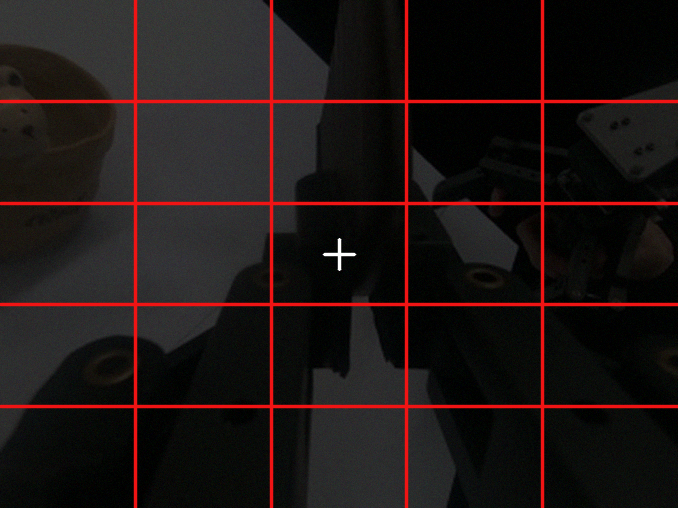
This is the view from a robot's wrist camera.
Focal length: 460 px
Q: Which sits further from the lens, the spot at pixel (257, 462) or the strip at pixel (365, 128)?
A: The strip at pixel (365, 128)
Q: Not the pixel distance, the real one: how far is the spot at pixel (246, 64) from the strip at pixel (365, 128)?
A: 0.436 meters
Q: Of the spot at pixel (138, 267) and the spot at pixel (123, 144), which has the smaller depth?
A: The spot at pixel (138, 267)
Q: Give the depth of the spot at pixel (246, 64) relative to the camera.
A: 0.466 meters
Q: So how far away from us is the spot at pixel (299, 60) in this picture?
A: 0.536 meters
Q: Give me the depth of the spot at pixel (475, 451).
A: 0.073 meters
